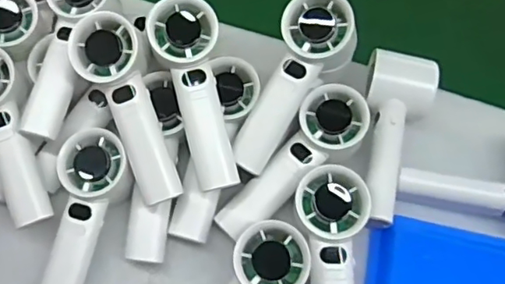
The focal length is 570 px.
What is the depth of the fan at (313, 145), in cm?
47.4
